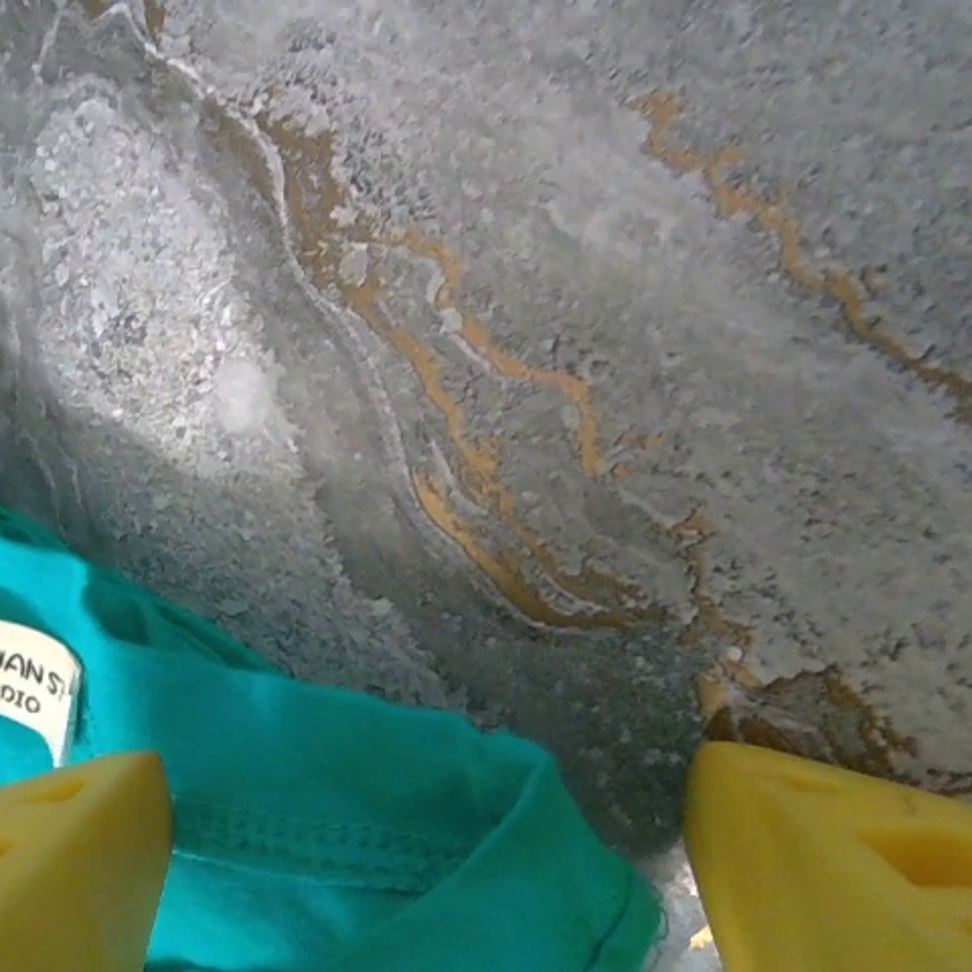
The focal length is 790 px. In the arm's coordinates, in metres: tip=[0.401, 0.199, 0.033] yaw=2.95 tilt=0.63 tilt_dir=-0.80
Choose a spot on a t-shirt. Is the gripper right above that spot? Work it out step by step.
T-shirt: at (357, 831)
Going straight down, the gripper lands at: (453, 771)
Offset right in the image ≈ -0.011 m
Offset up in the image ≈ -0.008 m
Image right, in the arm's axes = (cos(yaw), sin(yaw)) = (cos(2.95), sin(2.95)) = (-0.982, 0.190)
Image up, in the arm's axes = (-sin(yaw), cos(yaw)) = (-0.190, -0.982)
Move = offset right * image right + offset up * image up = -0.011 * (-0.982, 0.190) + (-0.008) * (-0.190, -0.982) = (0.012, 0.006) m
Target = tip + move = (0.401, 0.199) + (0.012, 0.006) = (0.413, 0.205) m
Distance to move = sqrt(0.012^2 + 0.006^2) = 0.013 m
Lined up (within 0.02 m)? 0.013 < 0.02, so yes
